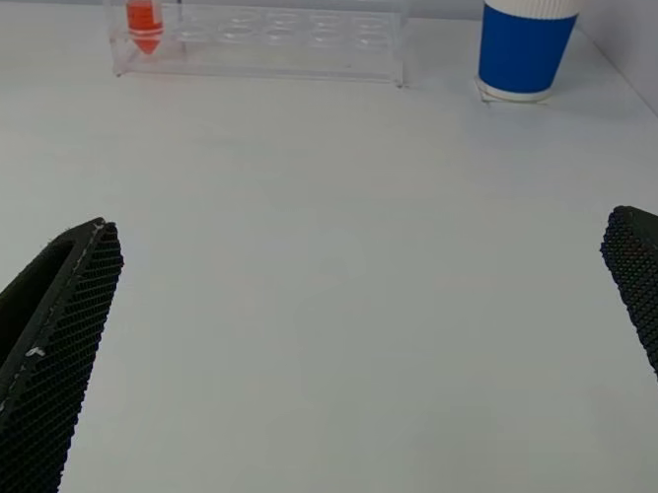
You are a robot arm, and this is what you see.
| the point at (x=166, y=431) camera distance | 25.1 centimetres |
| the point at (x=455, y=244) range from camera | 35.9 centimetres |
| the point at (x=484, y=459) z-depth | 24.9 centimetres |
